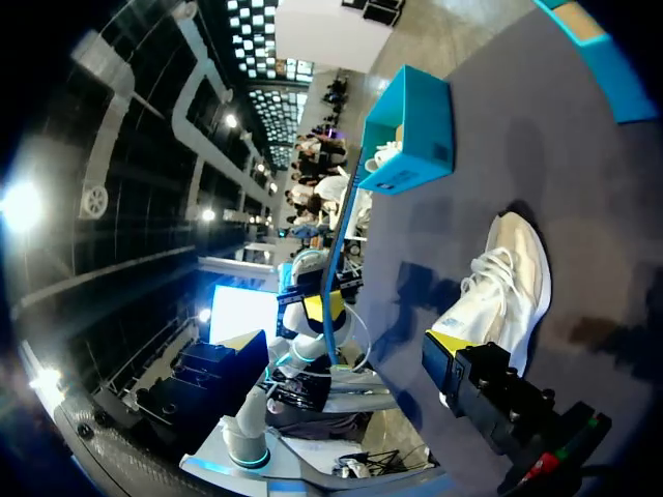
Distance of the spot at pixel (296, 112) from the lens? ~625.1 cm
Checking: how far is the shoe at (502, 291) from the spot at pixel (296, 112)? ~804.7 cm
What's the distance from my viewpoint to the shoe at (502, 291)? ~20.2 cm
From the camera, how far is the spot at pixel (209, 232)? ~587.7 cm
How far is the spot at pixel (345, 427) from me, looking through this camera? ~230.6 cm
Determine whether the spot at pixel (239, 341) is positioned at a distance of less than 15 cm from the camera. yes
